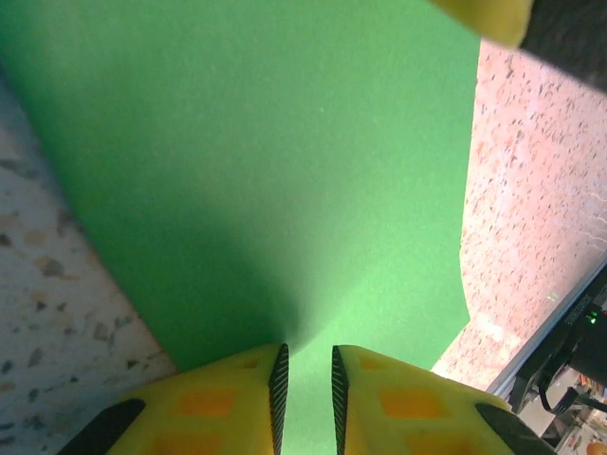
what depth is point 486,143 at
(Unit: cm) Digits only.
11.6
Range to point 537,182? (Unit: cm) Digits only.
15.9
Tell me how far into the scene point 474,382 sits, measured from the camera. (Unit: cm) Digits only.
23.2
